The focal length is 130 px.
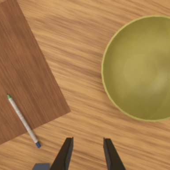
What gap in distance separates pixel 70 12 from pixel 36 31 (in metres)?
0.083

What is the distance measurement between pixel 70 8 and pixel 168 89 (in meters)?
0.262

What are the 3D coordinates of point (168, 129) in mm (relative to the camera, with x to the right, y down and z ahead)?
(188, 99, 282)

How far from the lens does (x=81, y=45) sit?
0.891 feet

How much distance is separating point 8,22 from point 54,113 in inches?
8.47

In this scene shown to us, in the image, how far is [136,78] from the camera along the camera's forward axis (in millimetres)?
271

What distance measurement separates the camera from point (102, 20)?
267 millimetres

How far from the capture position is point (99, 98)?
27.9 centimetres

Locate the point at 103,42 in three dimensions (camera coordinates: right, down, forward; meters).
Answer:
(0.040, -0.090, 0.270)

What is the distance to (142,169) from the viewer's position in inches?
11.41

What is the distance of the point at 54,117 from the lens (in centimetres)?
28.2

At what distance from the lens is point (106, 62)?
0.240 m

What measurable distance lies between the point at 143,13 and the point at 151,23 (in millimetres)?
58

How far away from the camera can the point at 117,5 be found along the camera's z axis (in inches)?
10.41

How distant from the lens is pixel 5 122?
0.934 feet

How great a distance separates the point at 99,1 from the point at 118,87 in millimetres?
184

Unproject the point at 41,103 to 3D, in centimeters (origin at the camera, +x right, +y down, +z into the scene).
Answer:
(-9.4, 4.1, 28.0)
